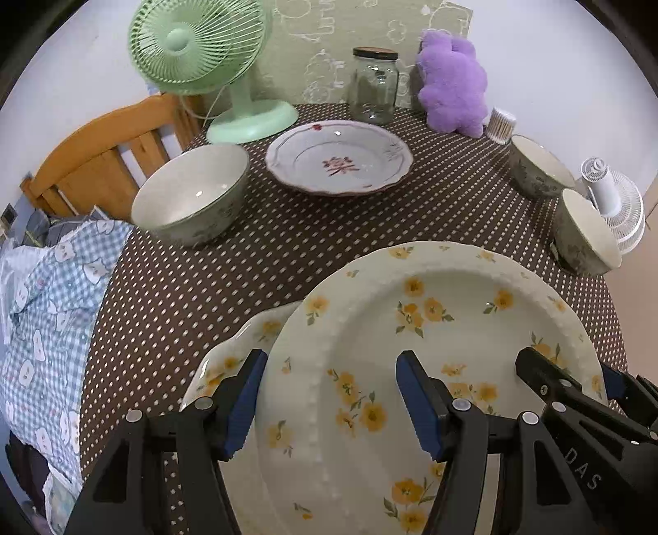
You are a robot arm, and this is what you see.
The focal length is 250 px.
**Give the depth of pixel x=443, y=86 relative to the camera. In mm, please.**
299

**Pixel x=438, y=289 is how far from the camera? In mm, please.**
140

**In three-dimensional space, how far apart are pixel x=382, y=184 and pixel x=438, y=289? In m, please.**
0.14

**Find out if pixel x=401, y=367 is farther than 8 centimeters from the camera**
Yep

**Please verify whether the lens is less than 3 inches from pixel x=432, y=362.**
Nope

